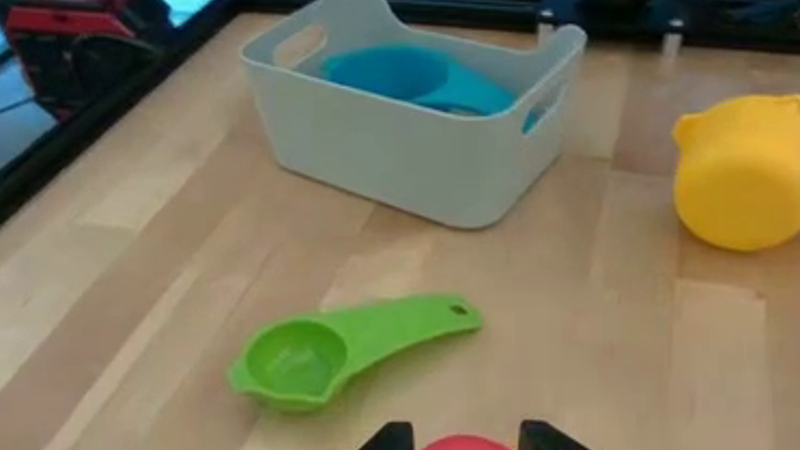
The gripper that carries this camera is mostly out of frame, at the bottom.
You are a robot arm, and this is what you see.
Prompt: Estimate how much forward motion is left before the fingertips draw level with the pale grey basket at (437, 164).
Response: Approx. 0.312 meters.

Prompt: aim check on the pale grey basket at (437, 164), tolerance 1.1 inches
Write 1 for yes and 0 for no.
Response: 1

